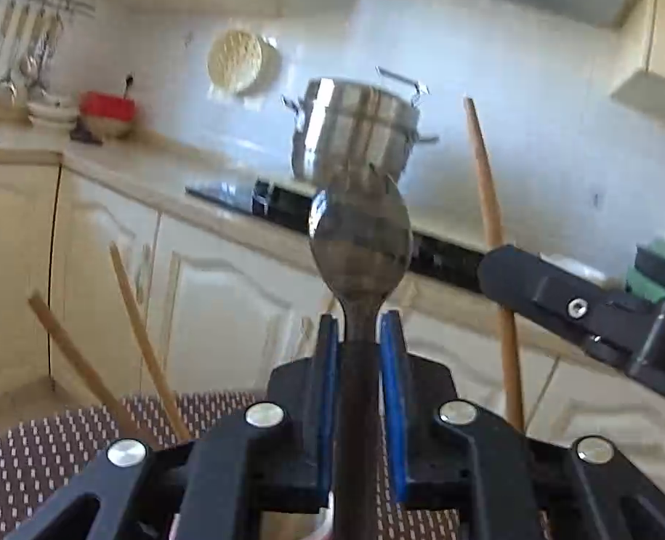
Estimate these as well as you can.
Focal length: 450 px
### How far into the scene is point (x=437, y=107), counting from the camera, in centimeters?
119.3 cm

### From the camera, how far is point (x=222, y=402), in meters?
0.442 m

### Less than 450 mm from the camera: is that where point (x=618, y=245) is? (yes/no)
no

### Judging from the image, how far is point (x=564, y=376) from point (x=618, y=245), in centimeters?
63.9 cm

